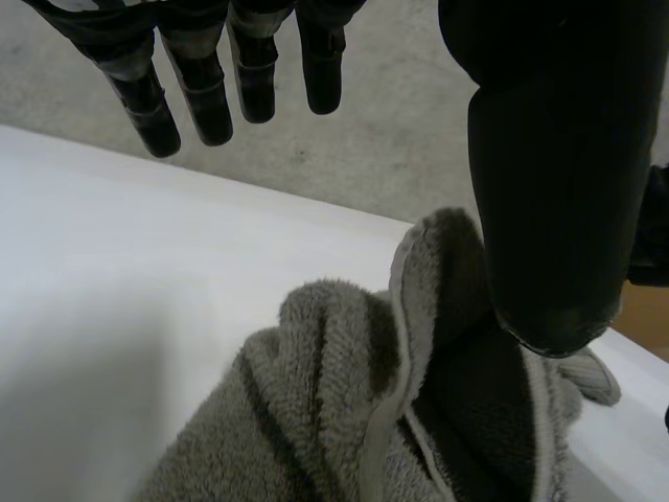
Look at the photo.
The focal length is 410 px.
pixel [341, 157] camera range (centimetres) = 76.5
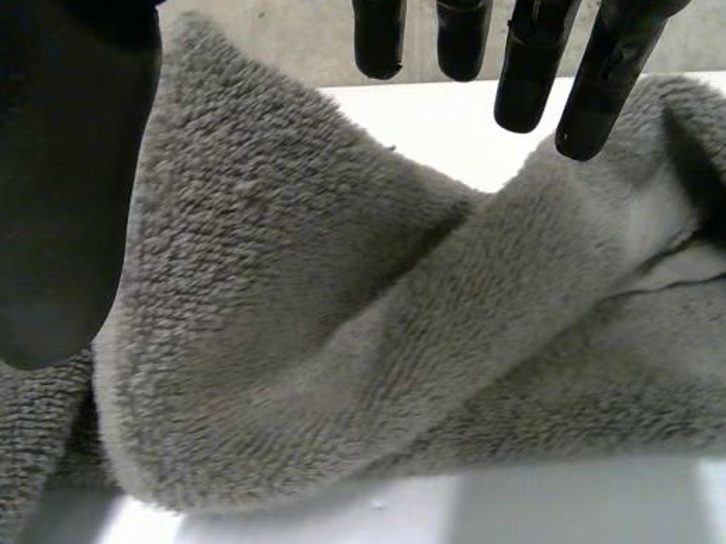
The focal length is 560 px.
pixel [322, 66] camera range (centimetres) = 75.0
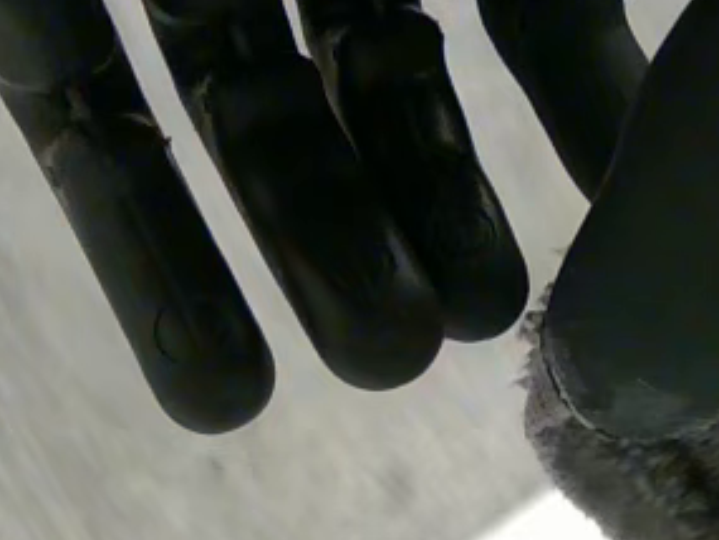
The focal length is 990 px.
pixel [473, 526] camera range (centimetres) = 73.5
